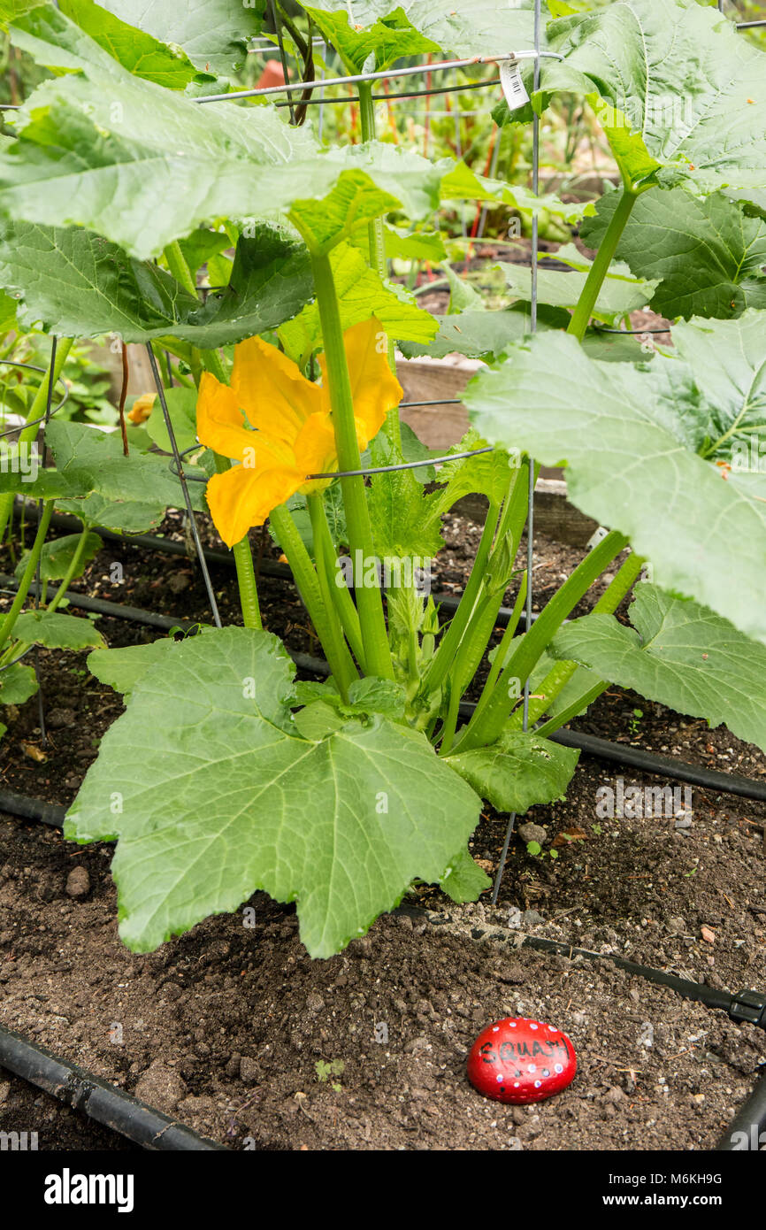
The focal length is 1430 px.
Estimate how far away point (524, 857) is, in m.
1.37
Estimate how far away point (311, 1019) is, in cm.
118.5
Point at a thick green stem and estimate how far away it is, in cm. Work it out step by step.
Location: (352, 461)
Edge pixels: (322, 255), (381, 675)
Apparent span = √((381 − 322)² + (675 − 255)²) = 424 px
True span ≈ 32.9 cm
Distance = focal length × true span ÷ apparent span = 1430 × 32.9 ÷ 424 = 111.0 cm
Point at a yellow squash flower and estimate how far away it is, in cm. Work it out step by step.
Location: (286, 425)
Edge pixels: (207, 494), (384, 336)
Apparent span = √((384 − 207)² + (494 − 336)²) = 237 px
True span ≈ 18.6 cm
Distance = focal length × true span ÷ apparent span = 1430 × 18.6 ÷ 237 = 112.2 cm
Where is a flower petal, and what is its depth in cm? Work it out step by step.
Location: (369, 378)
Edge pixels: (363, 450), (364, 320)
Apparent span = √((364 − 363)² + (450 − 320)²) = 130 px
True span ≈ 10.3 cm
Distance = focal length × true span ÷ apparent span = 1430 × 10.3 ÷ 130 = 113.3 cm
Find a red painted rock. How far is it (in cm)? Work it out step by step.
Location: (522, 1060)
Edge pixels: (469, 1063), (576, 1059)
Apparent span = √((576 − 469)² + (1063 − 1059)²) = 107 px
True span ≈ 8.3 cm
Distance = focal length × true span ÷ apparent span = 1430 × 8.3 ÷ 107 = 110.9 cm
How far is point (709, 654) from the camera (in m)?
1.23
